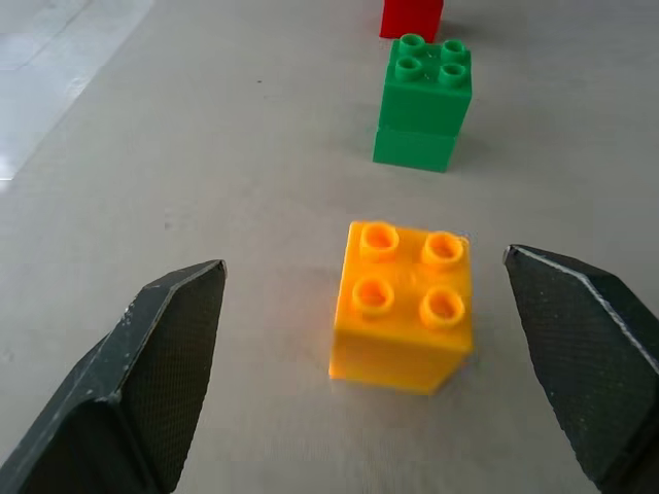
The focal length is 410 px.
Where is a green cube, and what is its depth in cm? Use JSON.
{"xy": [426, 97], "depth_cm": 14.7}
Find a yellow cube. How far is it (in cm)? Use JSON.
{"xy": [404, 306], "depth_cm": 9.7}
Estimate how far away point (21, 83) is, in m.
0.18
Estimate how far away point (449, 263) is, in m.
0.10
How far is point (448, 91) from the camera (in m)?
0.14
